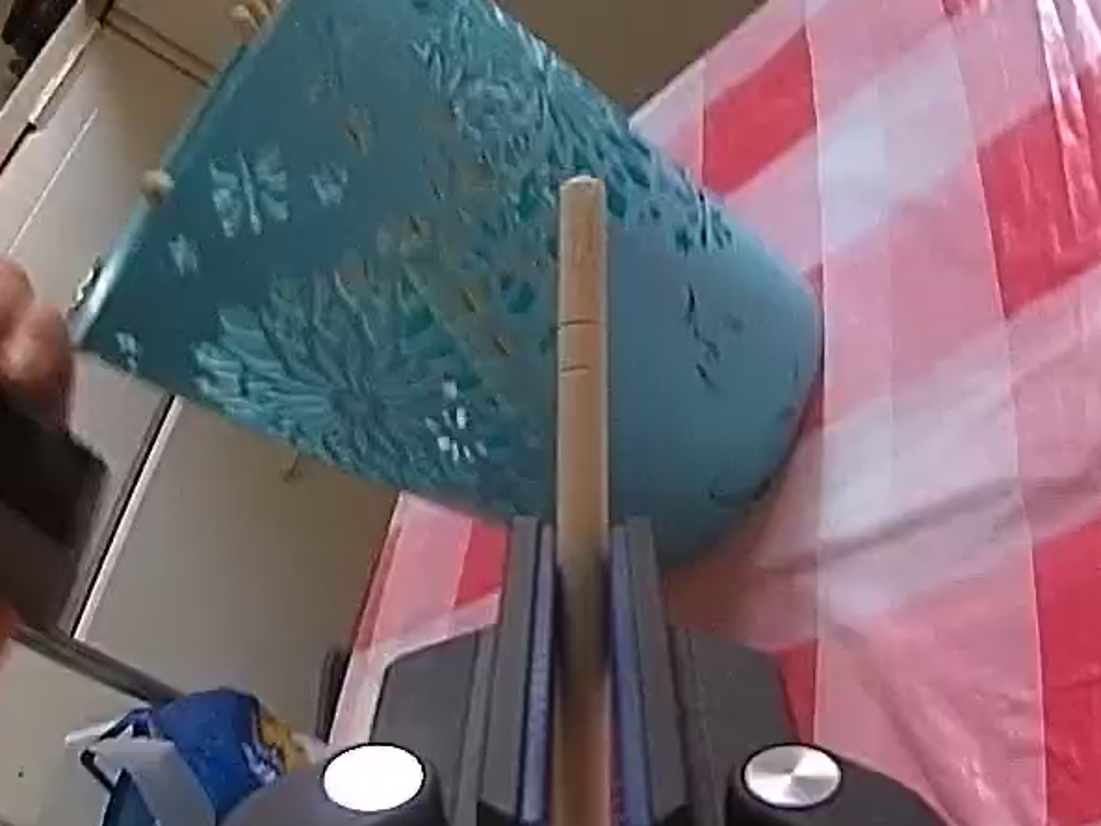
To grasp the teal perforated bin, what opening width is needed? 4.2 inches
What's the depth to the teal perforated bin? 9.1 inches
